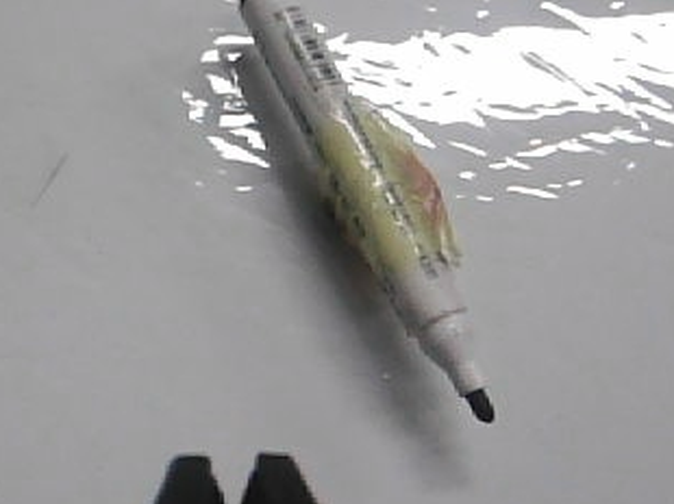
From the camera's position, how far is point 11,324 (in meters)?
0.264

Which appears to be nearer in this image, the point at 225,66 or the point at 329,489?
the point at 329,489

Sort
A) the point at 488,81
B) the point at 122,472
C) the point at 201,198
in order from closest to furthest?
the point at 122,472, the point at 201,198, the point at 488,81

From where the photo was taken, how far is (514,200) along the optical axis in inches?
11.57

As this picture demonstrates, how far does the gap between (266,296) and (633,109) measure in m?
0.117

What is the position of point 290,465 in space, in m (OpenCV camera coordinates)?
(-0.005, 0.022, 0.109)

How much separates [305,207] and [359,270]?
2.2cm

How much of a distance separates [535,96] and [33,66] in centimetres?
14.1

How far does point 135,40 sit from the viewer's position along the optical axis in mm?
298

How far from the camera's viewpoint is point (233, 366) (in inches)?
10.54

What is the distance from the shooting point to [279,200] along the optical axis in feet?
0.937

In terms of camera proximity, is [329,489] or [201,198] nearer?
[329,489]

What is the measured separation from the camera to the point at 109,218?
278 millimetres

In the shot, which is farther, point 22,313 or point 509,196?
point 509,196

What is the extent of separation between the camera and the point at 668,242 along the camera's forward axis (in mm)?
294

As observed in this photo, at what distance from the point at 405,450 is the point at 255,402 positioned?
0.038m

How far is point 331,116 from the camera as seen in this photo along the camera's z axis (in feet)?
0.884

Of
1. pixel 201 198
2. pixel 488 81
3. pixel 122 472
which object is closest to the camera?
pixel 122 472

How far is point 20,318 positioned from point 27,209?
0.030 metres

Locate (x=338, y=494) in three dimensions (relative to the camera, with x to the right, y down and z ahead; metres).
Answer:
(0.000, 0.058, 0.260)

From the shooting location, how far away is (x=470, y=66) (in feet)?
1.009

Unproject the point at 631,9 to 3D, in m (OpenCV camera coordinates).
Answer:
(0.085, -0.070, 0.321)

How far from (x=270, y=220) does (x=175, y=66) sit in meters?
0.053
